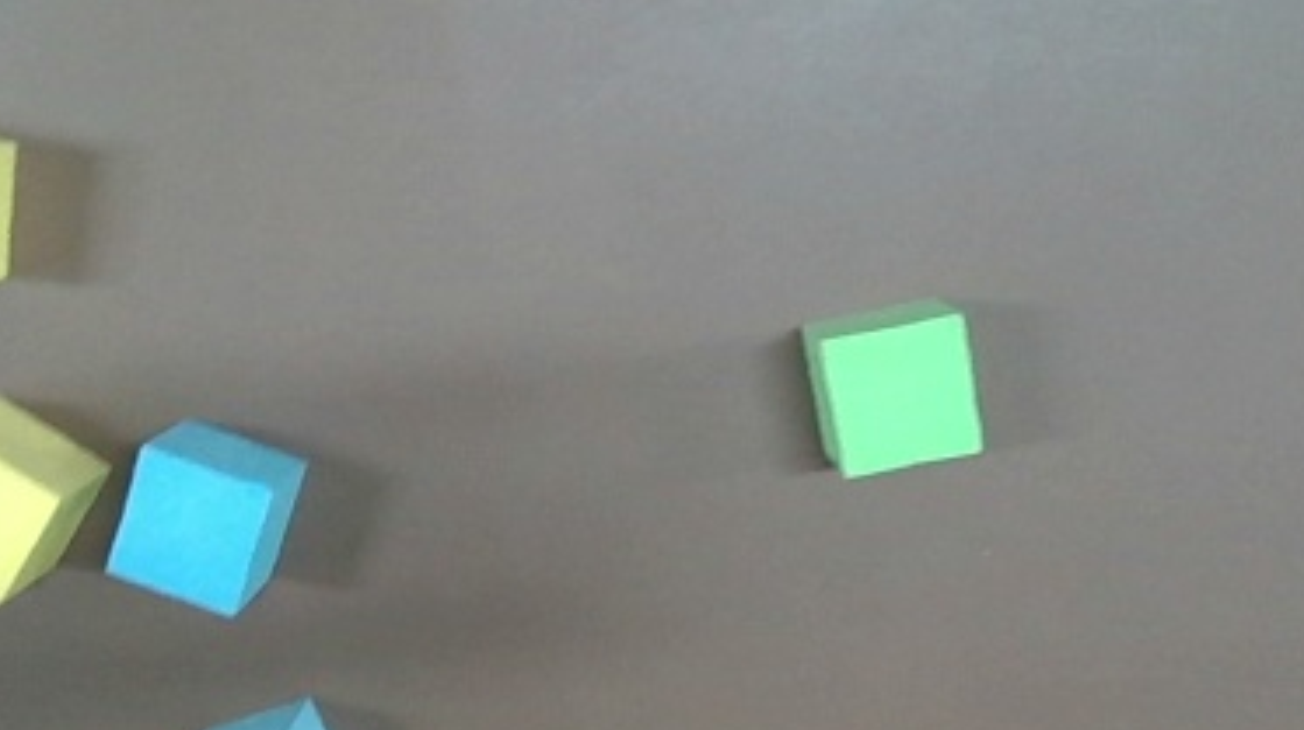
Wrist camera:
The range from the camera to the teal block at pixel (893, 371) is 21.8 inches.
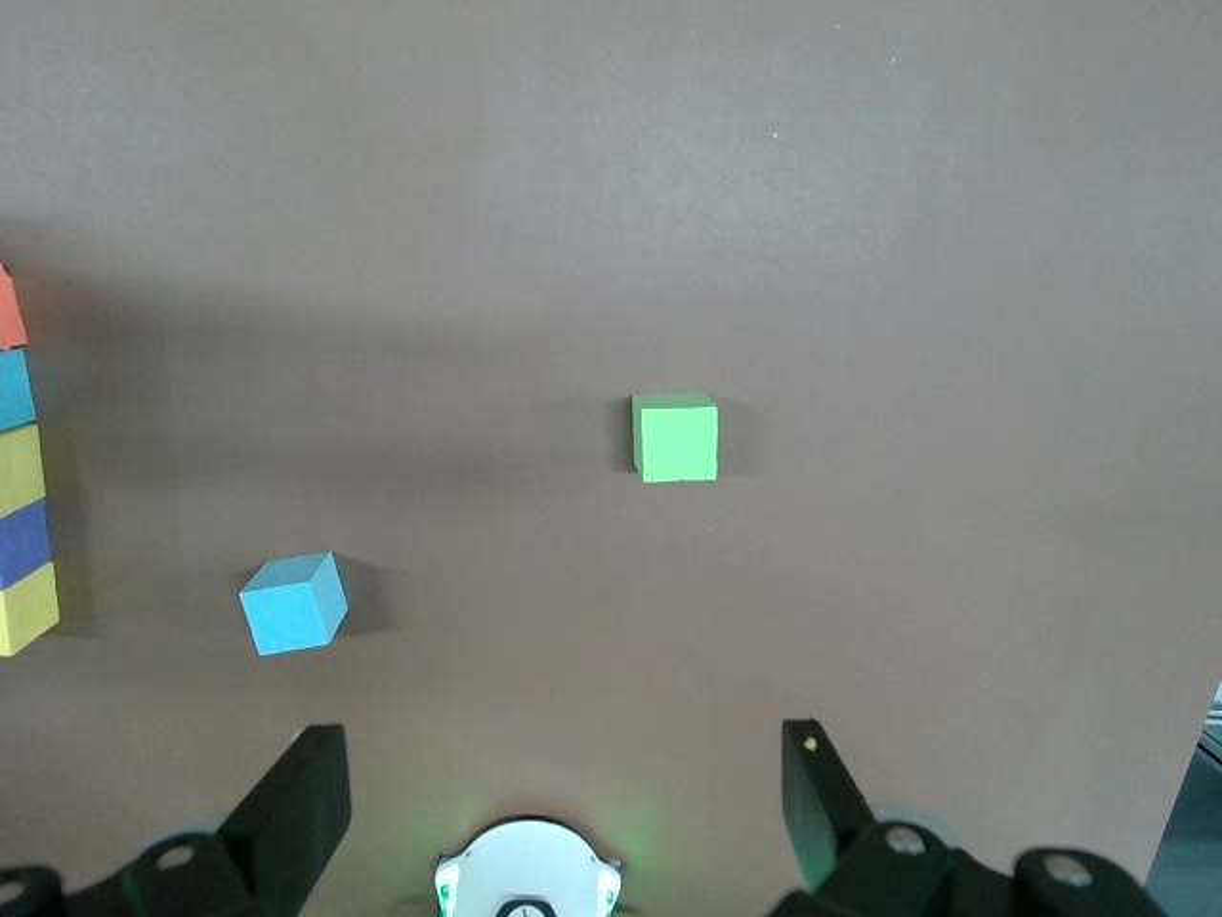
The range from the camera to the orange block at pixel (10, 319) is 22.3 inches.
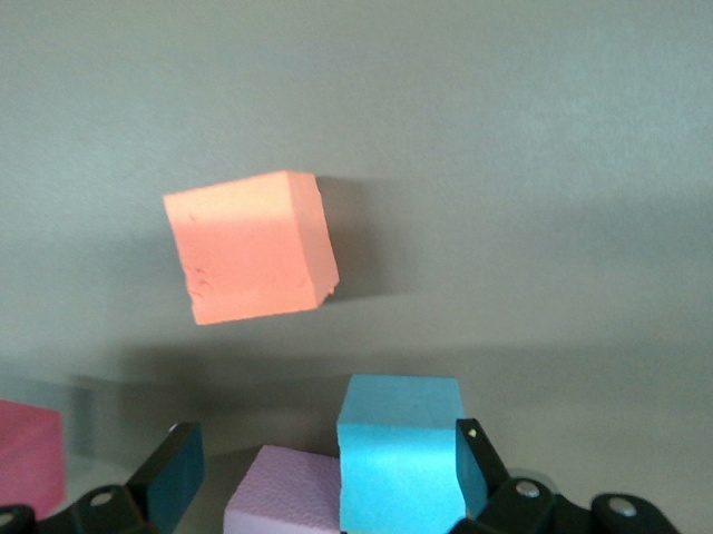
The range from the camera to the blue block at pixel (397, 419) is 7.6 inches.
